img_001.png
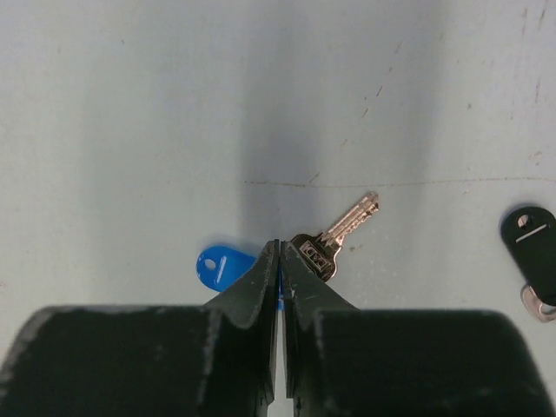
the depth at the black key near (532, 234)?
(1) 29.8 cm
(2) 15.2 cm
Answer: 2
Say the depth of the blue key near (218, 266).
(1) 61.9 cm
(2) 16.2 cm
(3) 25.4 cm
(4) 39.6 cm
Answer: 2
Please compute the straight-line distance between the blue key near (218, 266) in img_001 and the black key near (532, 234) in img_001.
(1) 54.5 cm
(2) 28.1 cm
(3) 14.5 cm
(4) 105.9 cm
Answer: 3
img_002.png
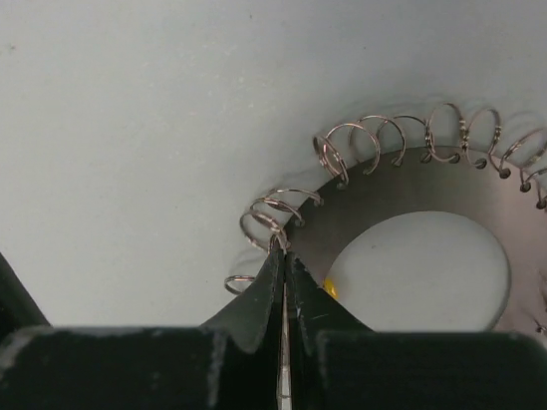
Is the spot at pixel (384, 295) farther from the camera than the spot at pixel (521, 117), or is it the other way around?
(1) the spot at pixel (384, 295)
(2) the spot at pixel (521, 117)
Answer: 1
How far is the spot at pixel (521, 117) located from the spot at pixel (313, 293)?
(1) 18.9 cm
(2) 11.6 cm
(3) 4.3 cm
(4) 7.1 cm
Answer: 2
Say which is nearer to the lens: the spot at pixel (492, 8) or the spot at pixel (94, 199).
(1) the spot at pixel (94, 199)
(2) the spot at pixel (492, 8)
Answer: 2
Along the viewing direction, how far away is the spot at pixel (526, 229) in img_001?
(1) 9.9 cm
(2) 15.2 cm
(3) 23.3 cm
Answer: 2
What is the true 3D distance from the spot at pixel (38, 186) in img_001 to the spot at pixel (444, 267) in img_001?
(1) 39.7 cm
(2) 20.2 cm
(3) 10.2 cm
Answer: 2
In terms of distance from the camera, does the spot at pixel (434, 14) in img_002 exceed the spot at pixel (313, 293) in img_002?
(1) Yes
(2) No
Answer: 1
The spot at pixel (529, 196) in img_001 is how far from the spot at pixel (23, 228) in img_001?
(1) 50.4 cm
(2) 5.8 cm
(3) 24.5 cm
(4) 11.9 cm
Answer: 3
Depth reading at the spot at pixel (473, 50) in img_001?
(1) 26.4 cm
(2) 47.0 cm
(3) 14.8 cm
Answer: 3
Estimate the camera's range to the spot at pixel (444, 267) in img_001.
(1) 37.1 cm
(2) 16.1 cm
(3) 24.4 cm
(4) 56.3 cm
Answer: 2
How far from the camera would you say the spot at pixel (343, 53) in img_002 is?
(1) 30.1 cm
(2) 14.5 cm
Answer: 2
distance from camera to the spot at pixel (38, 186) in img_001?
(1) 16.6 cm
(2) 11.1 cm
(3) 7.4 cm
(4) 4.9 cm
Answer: 1
